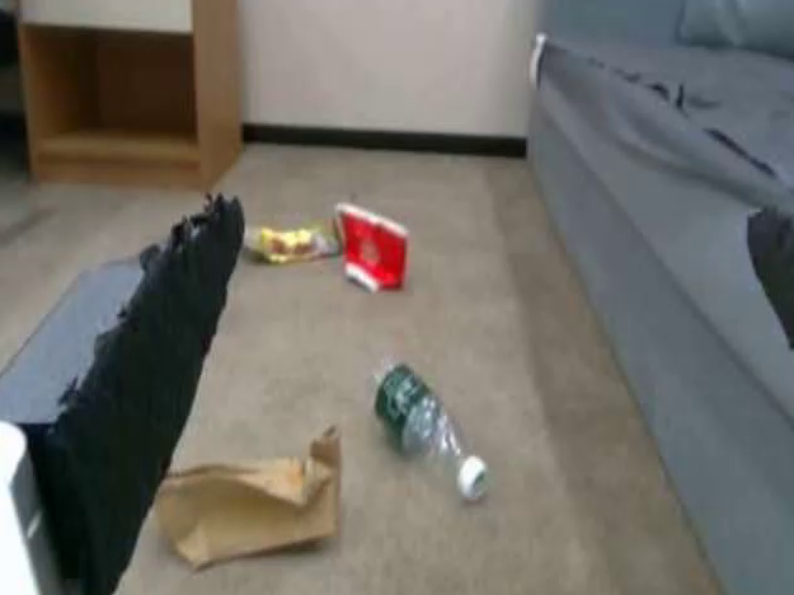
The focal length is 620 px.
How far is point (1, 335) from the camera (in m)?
0.890
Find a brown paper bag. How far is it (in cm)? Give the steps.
Position in the image: (261, 506)
Edges: (163, 529), (339, 480)
Size in pixels = √((339 − 163)² + (529 − 480)²) = 183 px
Real size ≈ 16.8 cm
Distance = focal length × real size / size in pixels = 620 × 16.8 / 183 = 56.9 cm
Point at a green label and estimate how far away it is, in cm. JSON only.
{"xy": [400, 392], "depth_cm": 72.0}
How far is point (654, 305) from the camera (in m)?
0.747
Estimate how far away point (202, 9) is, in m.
1.412
